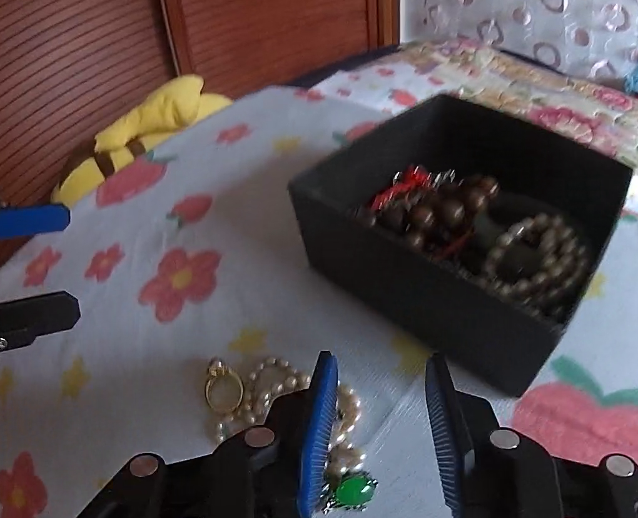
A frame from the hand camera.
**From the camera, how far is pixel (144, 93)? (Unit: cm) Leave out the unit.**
77

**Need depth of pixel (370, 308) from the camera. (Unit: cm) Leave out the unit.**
18

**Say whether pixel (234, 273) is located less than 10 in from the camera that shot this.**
Yes

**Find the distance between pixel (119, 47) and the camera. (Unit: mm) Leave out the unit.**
668

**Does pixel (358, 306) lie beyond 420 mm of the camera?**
No

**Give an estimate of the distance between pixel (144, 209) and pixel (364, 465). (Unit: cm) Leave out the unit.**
24

